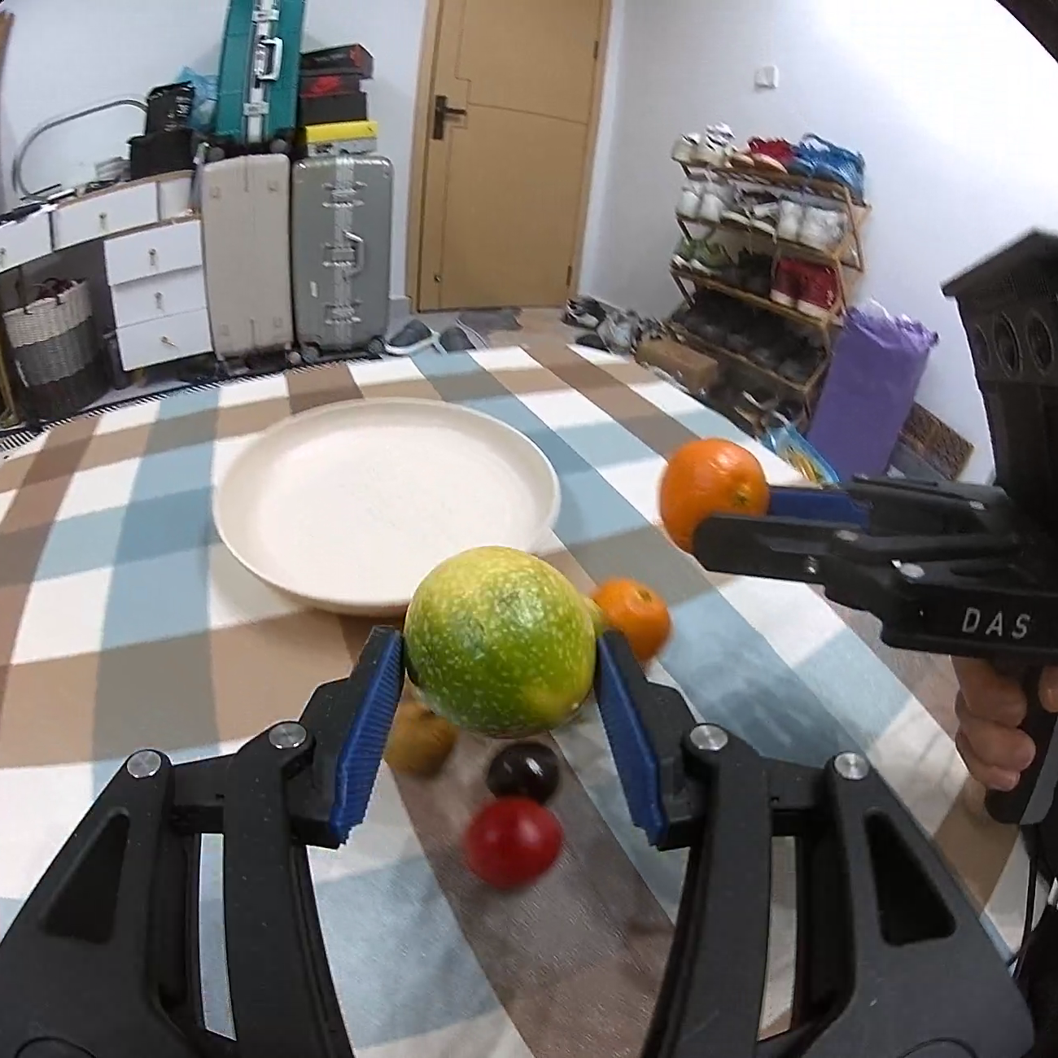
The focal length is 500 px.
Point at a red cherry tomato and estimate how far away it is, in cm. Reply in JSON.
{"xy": [513, 839], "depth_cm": 15.5}
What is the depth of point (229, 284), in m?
1.67
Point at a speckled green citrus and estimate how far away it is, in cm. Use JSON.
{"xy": [500, 652], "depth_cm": 10.5}
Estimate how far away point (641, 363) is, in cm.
207.2
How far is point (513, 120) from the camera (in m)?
2.12
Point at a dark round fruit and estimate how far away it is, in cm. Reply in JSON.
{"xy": [525, 770], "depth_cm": 18.7}
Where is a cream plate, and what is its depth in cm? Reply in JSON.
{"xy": [513, 465], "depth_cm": 40.0}
